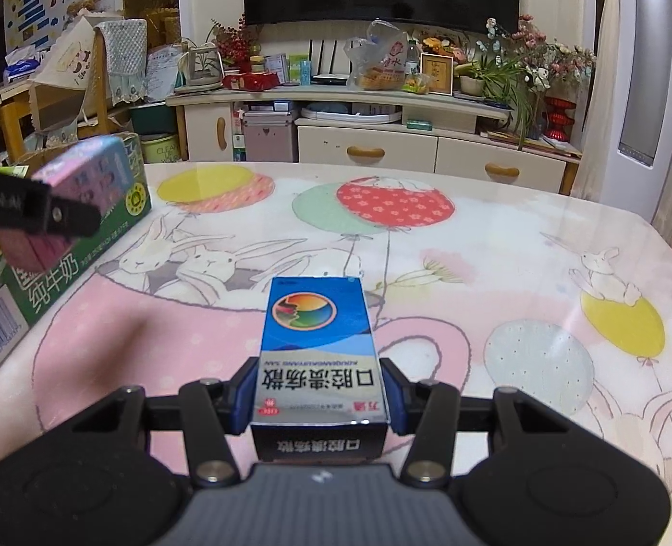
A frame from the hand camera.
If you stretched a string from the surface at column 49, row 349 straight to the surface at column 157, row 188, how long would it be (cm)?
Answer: Around 29.8cm, point to point.
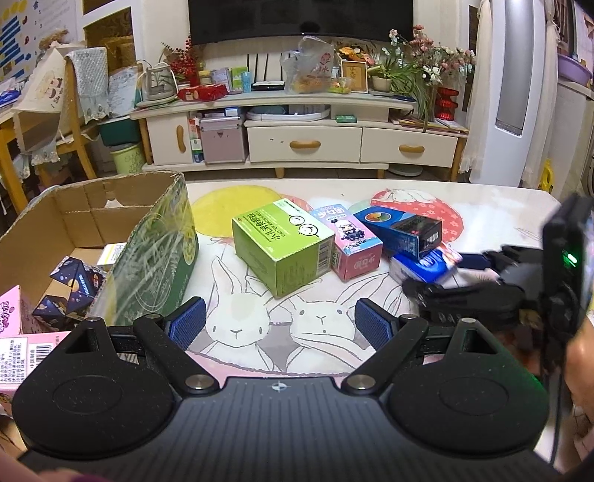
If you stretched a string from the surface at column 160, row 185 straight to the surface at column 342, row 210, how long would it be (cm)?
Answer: Around 19.2cm, point to point.
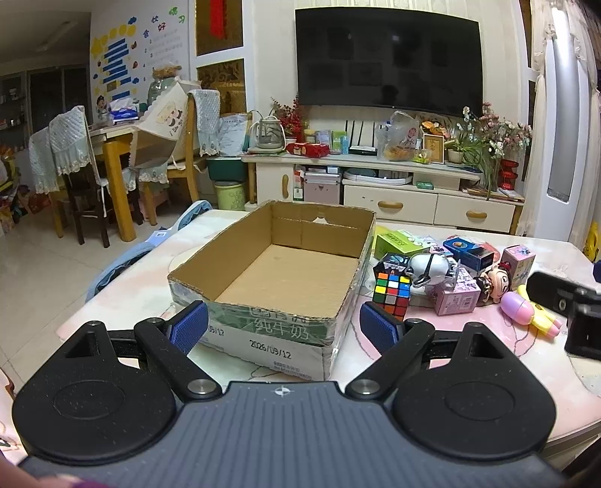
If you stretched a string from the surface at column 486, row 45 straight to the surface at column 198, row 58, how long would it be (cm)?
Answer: Around 192.9cm, point to point.
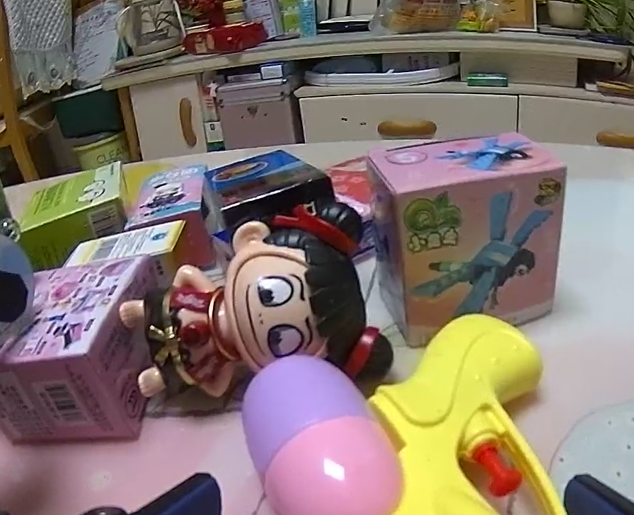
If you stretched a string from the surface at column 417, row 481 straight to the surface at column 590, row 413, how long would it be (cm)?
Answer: Around 7.5cm, point to point.
